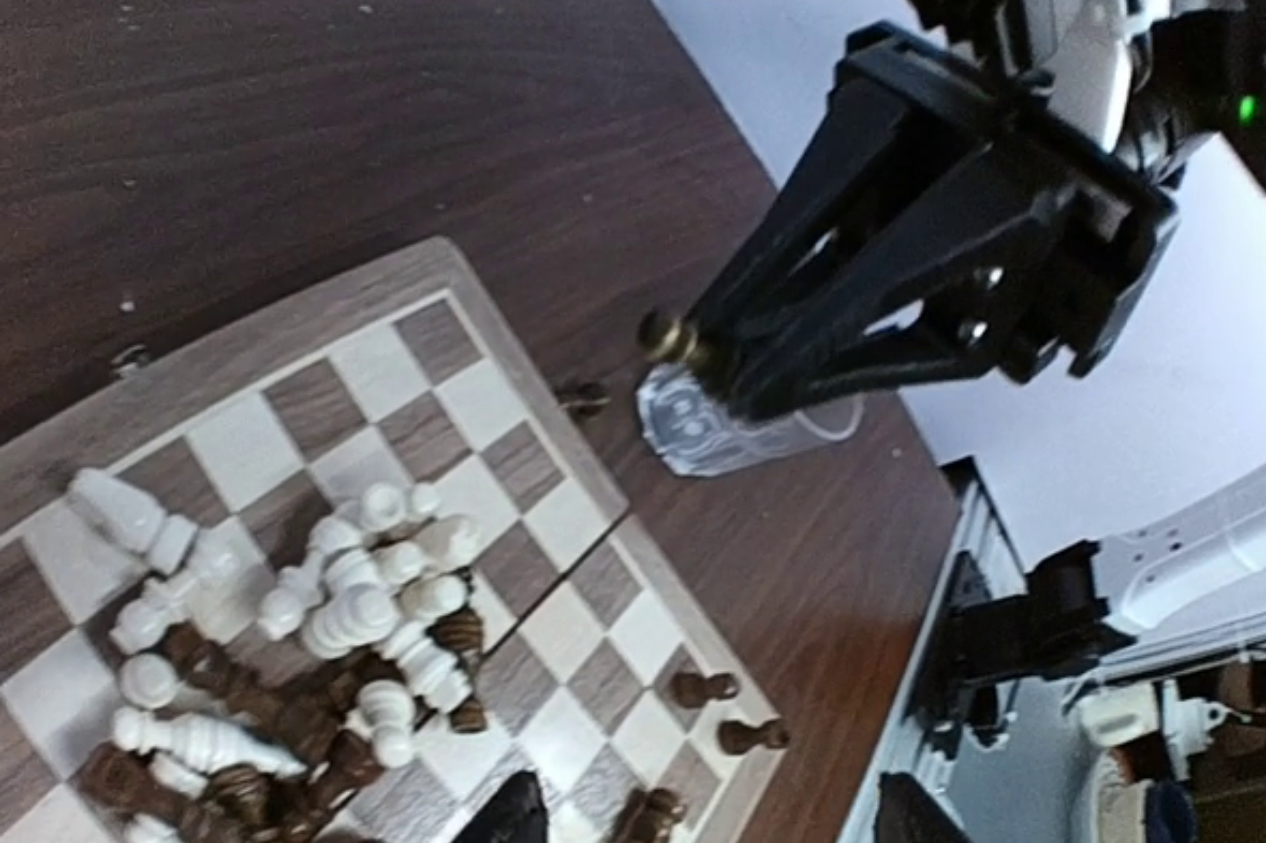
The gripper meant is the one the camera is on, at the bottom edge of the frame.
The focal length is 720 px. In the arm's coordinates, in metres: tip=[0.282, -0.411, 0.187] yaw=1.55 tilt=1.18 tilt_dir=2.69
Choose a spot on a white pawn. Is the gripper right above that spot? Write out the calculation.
White pawn: at (383, 702)
Going straight down, the gripper lands at: (354, 797)
Offset right in the image ≈ -0.003 m
Offset up in the image ≈ 0.028 m
Image right, in the arm's axes = (cos(yaw), sin(yaw)) = (cos(1.55), sin(1.55)) = (0.021, 1.000)
Image up, in the arm's axes = (-sin(yaw), cos(yaw)) = (-1.000, 0.021)
Move = offset right × image right + offset up × image up = -0.003 × (0.021, 1.000) + 0.028 × (-1.000, 0.021) = (-0.028, -0.002) m
Goal = tip + move = (0.282, -0.411) + (-0.028, -0.002) = (0.254, -0.413) m
Length of the move = √((-0.028)² + (-0.002)²) = 0.028 m
Lined up (within 0.02 m)? 0.028 ≥ 0.02, so no
